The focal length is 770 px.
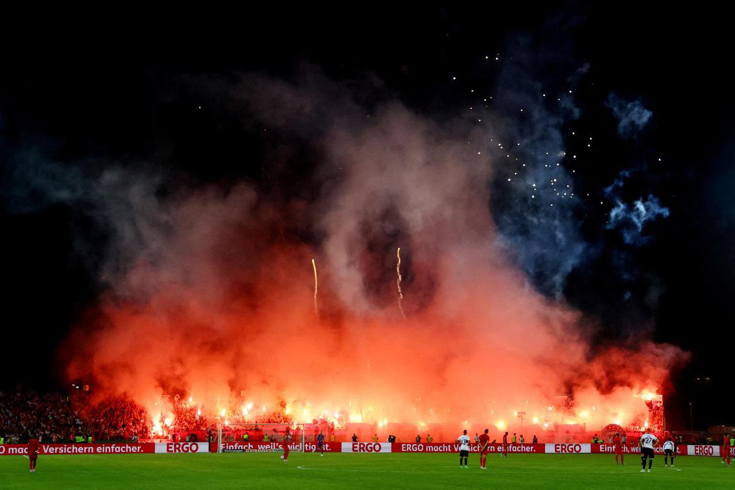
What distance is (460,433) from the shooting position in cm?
7656

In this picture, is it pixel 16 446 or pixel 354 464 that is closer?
pixel 354 464

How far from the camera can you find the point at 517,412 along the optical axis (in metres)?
77.1

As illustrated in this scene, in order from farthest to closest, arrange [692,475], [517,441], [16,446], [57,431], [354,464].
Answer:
1. [517,441]
2. [57,431]
3. [16,446]
4. [354,464]
5. [692,475]

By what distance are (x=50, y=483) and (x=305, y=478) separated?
9484 mm

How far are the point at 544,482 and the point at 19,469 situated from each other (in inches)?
1002

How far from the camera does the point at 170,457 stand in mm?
49844

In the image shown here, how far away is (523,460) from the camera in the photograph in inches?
1989

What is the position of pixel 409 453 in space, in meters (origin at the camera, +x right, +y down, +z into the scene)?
(3.44, 16.97, 62.31)

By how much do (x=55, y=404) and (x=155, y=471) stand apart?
4140cm

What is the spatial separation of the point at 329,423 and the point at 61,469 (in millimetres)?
41558

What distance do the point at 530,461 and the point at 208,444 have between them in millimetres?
26751

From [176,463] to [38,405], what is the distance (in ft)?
112

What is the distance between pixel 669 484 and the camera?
29.4 meters

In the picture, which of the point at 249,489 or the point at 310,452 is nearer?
the point at 249,489

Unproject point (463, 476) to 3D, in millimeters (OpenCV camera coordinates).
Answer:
(4030, 9697, 32062)

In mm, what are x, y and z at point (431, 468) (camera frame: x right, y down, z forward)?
(3222, 11239, 38500)

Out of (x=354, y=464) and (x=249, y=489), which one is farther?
(x=354, y=464)

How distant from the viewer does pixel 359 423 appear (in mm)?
73312

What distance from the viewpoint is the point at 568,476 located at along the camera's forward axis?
32.9 m

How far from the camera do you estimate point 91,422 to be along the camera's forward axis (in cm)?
6894

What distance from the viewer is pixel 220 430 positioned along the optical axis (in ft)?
201

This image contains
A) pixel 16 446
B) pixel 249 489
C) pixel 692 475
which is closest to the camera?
pixel 249 489
